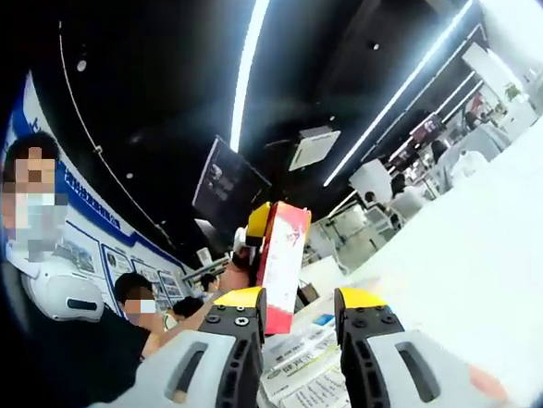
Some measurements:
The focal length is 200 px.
Input: How far into the scene is the spot at x=425, y=98, counting from the camera? In m, please.
Output: 3.40
Input: Estimate depth: the spot at x=308, y=140. In m, please.
Output: 3.30
Input: How much farther from the camera is the spot at x=357, y=142 than the spot at x=364, y=43? In m, please.
Output: 2.36
Input: Checking: how far is the spot at x=264, y=44 from the spot at x=364, y=43? In m, please.
Output: 1.48
Input: Work out how far the spot at x=264, y=44 is from the camera's viewpoint. In m, please.
Output: 1.59
Input: From the camera, how far is the spot at x=359, y=115? In m, please.
Output: 3.34
Input: Measure the straight-line distance from the spot at x=359, y=115 to the spot at x=450, y=108. In m, please.
Output: 3.62
Input: Depth of the spot at x=450, y=108 from the viewer? In m, please.
Output: 3.40
